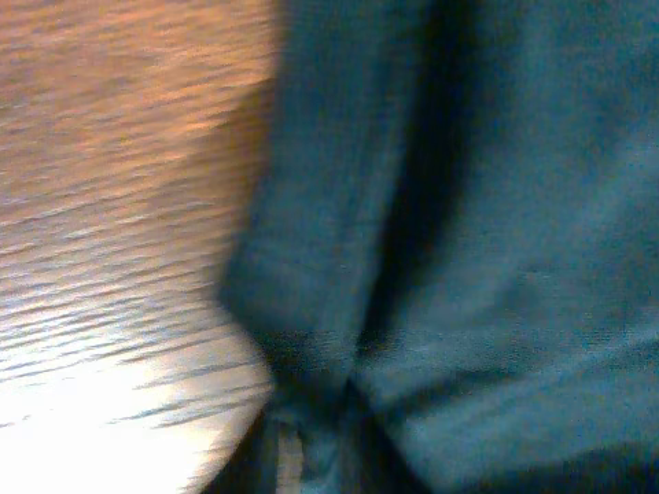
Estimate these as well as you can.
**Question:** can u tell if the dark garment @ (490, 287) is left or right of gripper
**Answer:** Right.

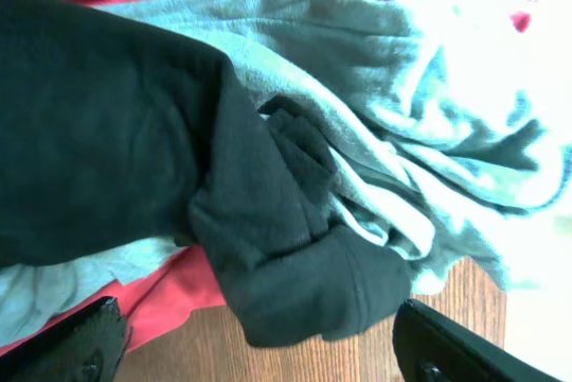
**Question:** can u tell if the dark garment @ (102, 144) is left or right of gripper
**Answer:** Left.

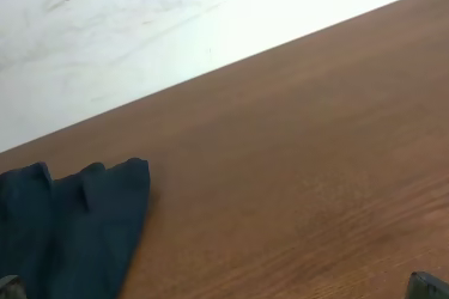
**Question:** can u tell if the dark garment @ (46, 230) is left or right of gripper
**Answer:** Left.

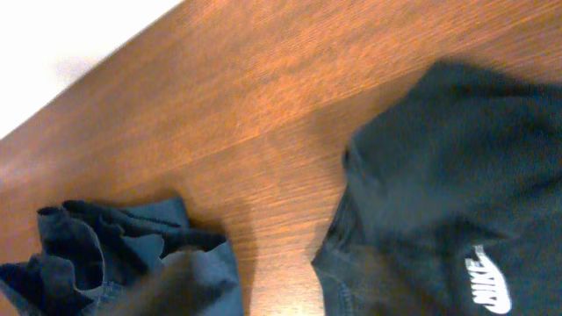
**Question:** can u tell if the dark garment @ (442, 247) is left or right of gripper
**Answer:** Right.

